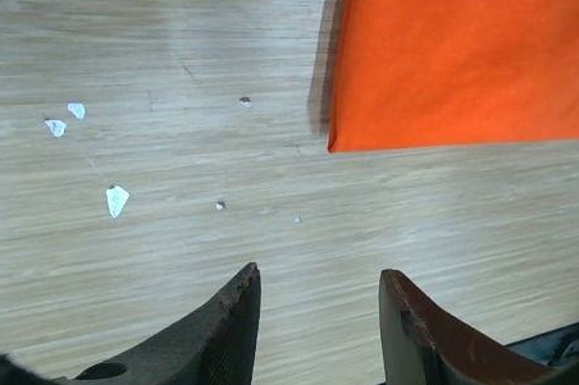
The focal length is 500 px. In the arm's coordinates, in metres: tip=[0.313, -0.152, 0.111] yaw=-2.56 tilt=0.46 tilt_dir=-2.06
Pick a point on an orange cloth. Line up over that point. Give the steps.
Orange cloth: pixel (505, 21)
Going straight down, the gripper lands at: (234, 127)
Gap right in the image ≈ 0.122 m
Gap up in the image ≈ 0.037 m
Image right, in the arm's axes = (cos(yaw), sin(yaw)) = (cos(-2.56), sin(-2.56)) = (-0.836, -0.549)
Image up, in the arm's axes = (-sin(yaw), cos(yaw)) = (0.549, -0.836)
Move = gap right × image right + gap up × image up = 0.122 × (-0.836, -0.549) + 0.037 × (0.549, -0.836) = (-0.082, -0.098) m
Target = tip + move = (0.313, -0.152) + (-0.082, -0.098) = (0.231, -0.250) m
Distance to move = √((-0.082)² + (-0.098)²) = 0.128 m
Lined up before the move (within 0.02 m)? 0.128 ≥ 0.02, so no
